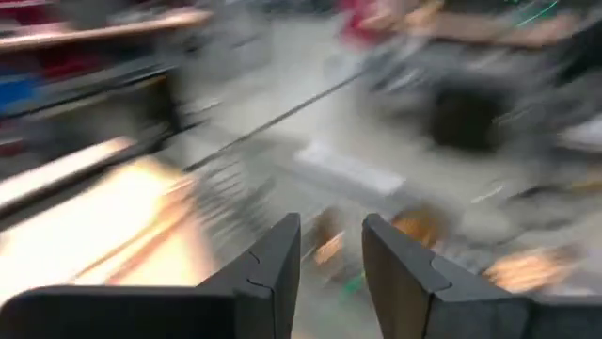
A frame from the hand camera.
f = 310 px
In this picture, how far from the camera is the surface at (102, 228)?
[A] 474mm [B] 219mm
A
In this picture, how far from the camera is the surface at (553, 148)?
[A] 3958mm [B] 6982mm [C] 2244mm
C
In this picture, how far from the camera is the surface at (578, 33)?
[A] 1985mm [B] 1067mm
A
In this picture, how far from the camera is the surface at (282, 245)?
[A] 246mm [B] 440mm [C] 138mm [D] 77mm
D
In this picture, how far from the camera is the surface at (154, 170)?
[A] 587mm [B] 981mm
A
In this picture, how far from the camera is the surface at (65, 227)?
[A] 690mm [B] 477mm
B
